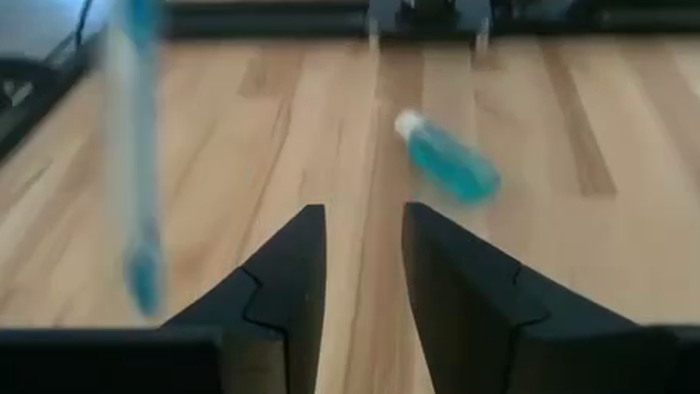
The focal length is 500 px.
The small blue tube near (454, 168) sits 34.3 centimetres from the camera.
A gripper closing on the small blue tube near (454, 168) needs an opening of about 3.3 centimetres.
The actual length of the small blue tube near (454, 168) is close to 9.1 centimetres.
